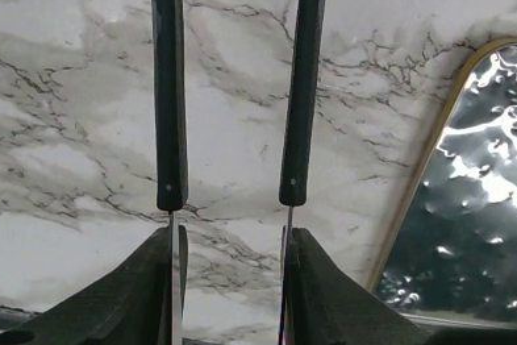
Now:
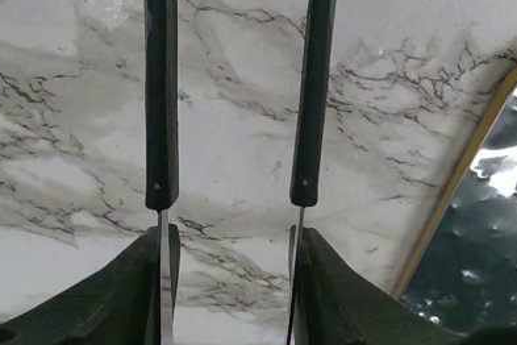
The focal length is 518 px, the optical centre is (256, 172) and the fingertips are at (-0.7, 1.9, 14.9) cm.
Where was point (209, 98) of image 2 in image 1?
[202, 86]
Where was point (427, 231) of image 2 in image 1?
[402, 208]
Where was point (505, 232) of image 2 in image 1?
[474, 208]
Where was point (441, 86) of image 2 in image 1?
[408, 72]
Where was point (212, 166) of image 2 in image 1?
[205, 151]
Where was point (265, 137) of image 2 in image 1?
[252, 122]
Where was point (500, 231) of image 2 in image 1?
[469, 207]
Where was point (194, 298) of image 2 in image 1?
[189, 279]
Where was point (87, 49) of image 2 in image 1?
[92, 42]
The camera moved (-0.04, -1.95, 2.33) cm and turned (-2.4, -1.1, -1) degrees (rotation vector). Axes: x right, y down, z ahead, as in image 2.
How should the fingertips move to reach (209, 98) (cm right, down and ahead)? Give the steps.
Same point in image 1: (202, 86)
Lens distortion: small
Without the rotation = (202, 86) rotated by (2.4, 1.1, 1) degrees = (213, 63)
Shift in y = 63 - 98 = -35 px
Pixels from centre = 63 - 172 = -109 px
Depth = (focal length * move down - pixels from centre * move ahead) / shift = (518 * (-1.95) - (-109) * 2.33) / (-35) = (-1010.1 - (-253.97)) / (-35) = -756.13 / (-35) = 21.6 cm
Right of the camera = (x - centre x) * depth / focal length = (209 - 256) * 21.6 / 518 = -2.0 cm
Down from the camera = (y - centre y) * depth / focal length = (98 - 172) * 21.6 / 518 = -3.1 cm
From the fingertips = (right, down, depth) - fingertips = (-2.0, -3.1, 21.6) - (-0.7, 1.9, 14.9) = (-1.3, -5.0, 6.7) cm
Would the fingertips close on that exact spot? no
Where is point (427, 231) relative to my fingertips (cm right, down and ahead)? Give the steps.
Same point in image 1: (402, 208)
Lens distortion: small
Without the rotation = (402, 208) rotated by (2.4, 1.1, 1) degrees = (412, 189)
Shift in y = 189 - 231 = -42 px
Pixels from centre = 189 - 172 = 17 px
Depth = (focal length * move down - pixels from centre * move ahead) / shift = (518 * (-1.95) - 17 * 2.33) / (-42) = (-1010.1 - 39.61) / (-42) = -1049.71 / (-42) = 25.0 cm
Right of the camera = (x - centre x) * depth / focal length = (427 - 256) * 25.0 / 518 = 8.3 cm
Down from the camera = (y - centre y) * depth / focal length = (231 - 172) * 25.0 / 518 = 2.8 cm
From the fingertips = (right, down, depth) - fingertips = (8.3, 2.8, 25.0) - (-0.7, 1.9, 14.9) = (9.0, 0.9, 10.1) cm
Would the fingertips close on that exact spot? no
